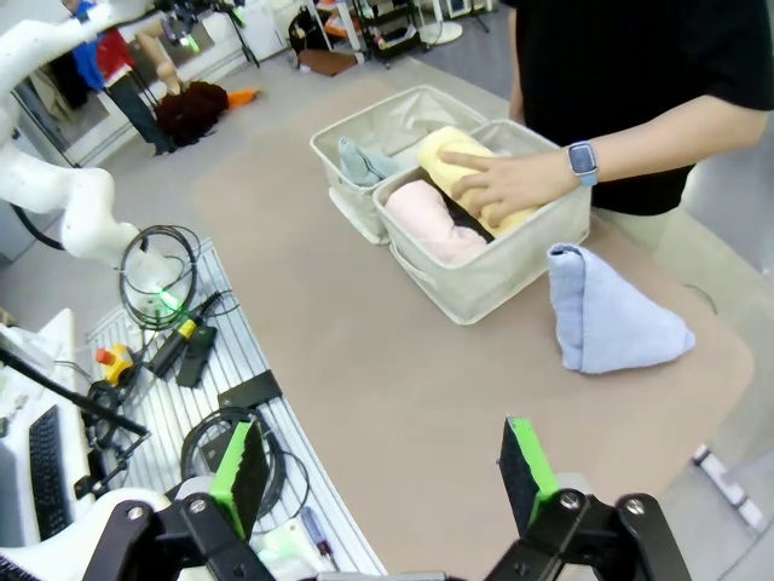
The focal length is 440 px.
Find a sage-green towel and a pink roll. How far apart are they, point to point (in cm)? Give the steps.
Sage-green towel: at (360, 160), depth ≈ 66.6 cm
Pink roll: at (429, 219), depth ≈ 63.5 cm
Gap in the image plane ≈ 14.5 cm
Depth gap = 66.6 − 63.5 = 3.1 cm
Straight-line distance = √(gap in the image plane² + depth gap²) = √(14.5² + 3.1²) = 14.8 cm
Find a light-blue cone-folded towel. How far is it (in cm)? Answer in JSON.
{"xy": [606, 317], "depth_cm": 48.3}
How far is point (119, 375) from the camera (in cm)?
92.7
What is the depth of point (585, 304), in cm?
47.9
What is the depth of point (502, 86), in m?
2.48
